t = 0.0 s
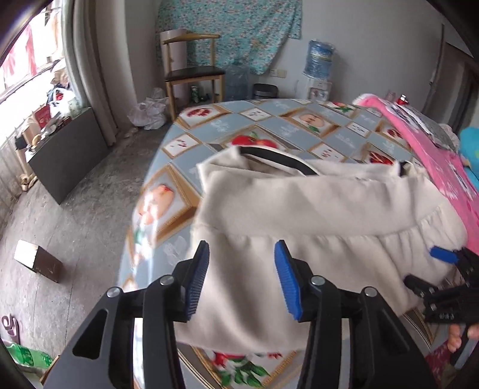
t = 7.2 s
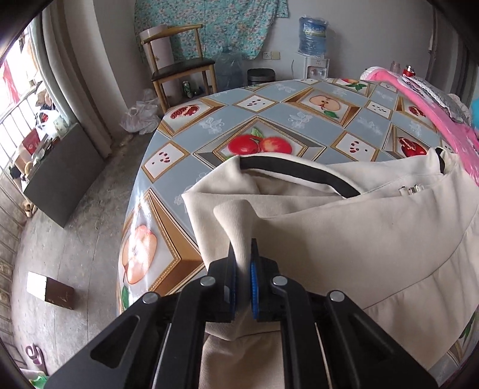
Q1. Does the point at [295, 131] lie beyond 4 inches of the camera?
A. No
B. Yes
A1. B

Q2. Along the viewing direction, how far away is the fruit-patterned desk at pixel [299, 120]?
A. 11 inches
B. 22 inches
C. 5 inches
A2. A

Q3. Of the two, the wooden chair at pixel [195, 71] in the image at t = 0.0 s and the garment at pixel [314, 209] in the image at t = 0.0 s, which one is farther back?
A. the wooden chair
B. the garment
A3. A

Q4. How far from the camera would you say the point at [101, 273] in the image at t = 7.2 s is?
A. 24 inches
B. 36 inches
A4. A

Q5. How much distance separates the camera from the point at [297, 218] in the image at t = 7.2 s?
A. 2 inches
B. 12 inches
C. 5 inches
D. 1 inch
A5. C

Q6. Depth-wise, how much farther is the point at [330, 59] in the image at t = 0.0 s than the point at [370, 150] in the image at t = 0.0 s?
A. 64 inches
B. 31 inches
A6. B

